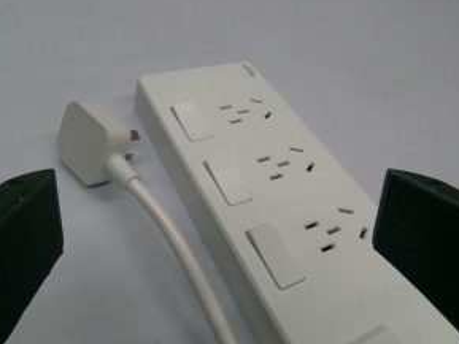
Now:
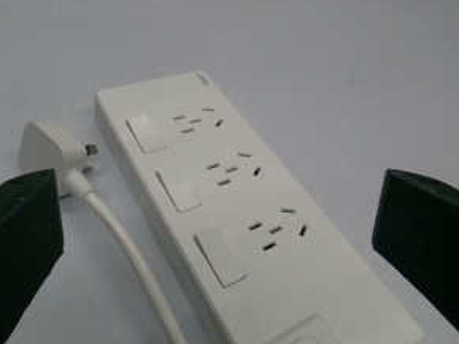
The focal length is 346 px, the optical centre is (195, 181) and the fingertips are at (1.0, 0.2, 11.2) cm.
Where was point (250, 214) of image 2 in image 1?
[305, 212]
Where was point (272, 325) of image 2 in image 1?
[336, 335]
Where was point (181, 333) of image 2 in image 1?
[233, 337]
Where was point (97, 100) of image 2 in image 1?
[140, 86]
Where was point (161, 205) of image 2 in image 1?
[210, 196]
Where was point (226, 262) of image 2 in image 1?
[282, 262]
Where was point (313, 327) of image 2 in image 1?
[382, 340]
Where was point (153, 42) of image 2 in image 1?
[194, 32]
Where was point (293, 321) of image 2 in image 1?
[358, 332]
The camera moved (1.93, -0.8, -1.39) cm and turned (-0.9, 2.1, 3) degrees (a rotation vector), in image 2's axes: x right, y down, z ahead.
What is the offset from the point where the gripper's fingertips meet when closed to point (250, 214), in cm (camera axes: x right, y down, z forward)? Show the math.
Same point in image 1: (305, 212)
Lens distortion: small
Corrected for the turn = (305, 212) rotated by (0.9, -2.1, -3) degrees = (292, 201)
Shift in x = 292 − 250 = 42 px
Pixels from centre = 292 − 195 = 97 px
Depth = (focal length × move right − pixels from centre × move ahead) / shift = (346 × 1.93 − 97 × (-1.39)) / 42 = (667.78 − (-134.83)) / 42 = 802.61 / 42 = 19.1 cm
Right of the camera = (x − centre x) × depth / focal length = (250 − 195) × 19.1 / 346 = 3.0 cm
Down from the camera = (y − centre y) × depth / focal length = (214 − 181) × 19.1 / 346 = 1.8 cm
From the fingertips = (right, down, depth) − fingertips = (3.0, 1.8, 19.1) − (1.0, 0.2, 11.2) = (2.0, 1.6, 7.9) cm
Would closing now pinch that exact spot? no
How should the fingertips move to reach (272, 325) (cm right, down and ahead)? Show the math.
Same point in image 1: (336, 335)
Lens distortion: small
Corrected for the turn = (336, 335) rotated by (0.9, -2.1, -3) degrees = (328, 319)
Shift in x = 328 − 272 = 56 px
Pixels from centre = 328 − 195 = 133 px
Depth = (focal length × move right − pixels from centre × move ahead) / shift = (346 × 1.93 − 133 × (-1.39)) / 56 = (667.78 − (-184.87)) / 56 = 852.65 / 56 = 15.2 cm
Right of the camera = (x − centre x) × depth / focal length = (272 − 195) × 15.2 / 346 = 3.4 cm
Down from the camera = (y − centre y) × depth / focal length = (325 − 181) × 15.2 / 346 = 6.3 cm
From the fingertips = (right, down, depth) − fingertips = (3.4, 6.3, 15.2) − (1.0, 0.2, 11.2) = (2.4, 6.1, 4.0) cm
Would closing now pinch that exact spot? no
